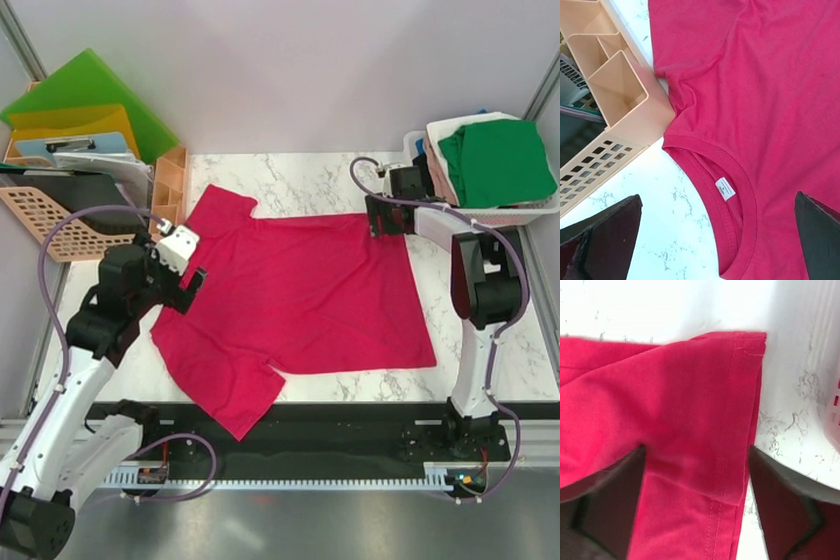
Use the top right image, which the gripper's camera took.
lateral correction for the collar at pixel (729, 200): right
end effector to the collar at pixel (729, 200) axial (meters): 0.11
